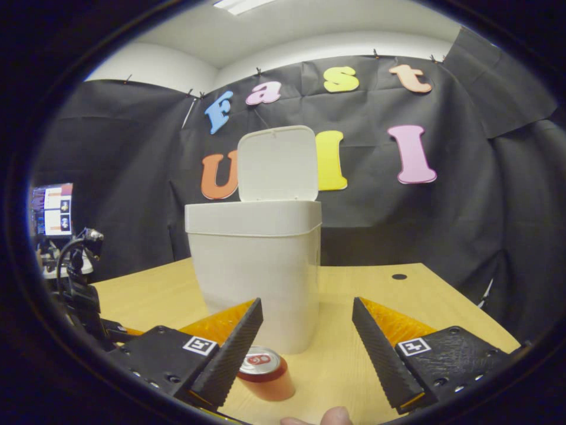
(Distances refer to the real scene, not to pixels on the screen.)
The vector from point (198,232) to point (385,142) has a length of 29.5in.
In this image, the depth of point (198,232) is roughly 9.8in.
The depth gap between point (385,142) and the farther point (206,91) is 22.6in.
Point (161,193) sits 41.2in from the camera.
